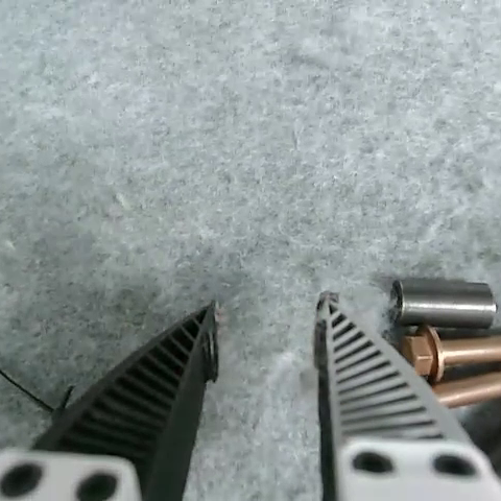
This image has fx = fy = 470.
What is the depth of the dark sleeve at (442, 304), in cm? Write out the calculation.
Actual span ≈ 1.7 cm
Endpoints: (442, 326), (444, 278)
Span in the image = √((444 − 442)² + (326 − 278)²) = 48 px
Depth = focal length × actual span / span in the image = 470 × 1.7 / 48 = 16.6 cm
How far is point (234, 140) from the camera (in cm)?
22.4
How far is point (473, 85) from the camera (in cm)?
23.4
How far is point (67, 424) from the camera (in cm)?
8.7
